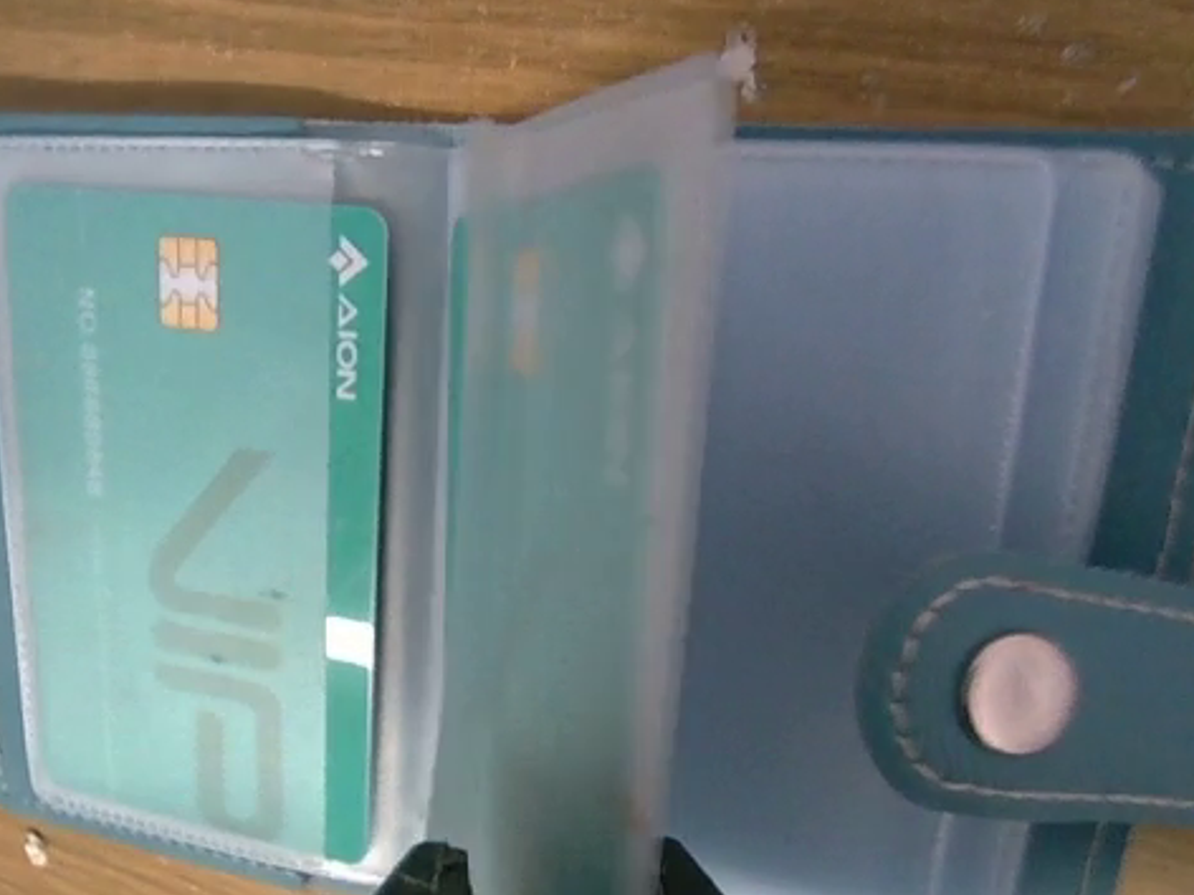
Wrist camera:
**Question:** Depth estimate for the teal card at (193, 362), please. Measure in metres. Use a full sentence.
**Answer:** The estimated depth of the teal card at (193, 362) from the camera is 0.121 metres.

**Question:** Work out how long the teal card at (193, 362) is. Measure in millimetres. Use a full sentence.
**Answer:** The length of the teal card at (193, 362) is about 87 millimetres.

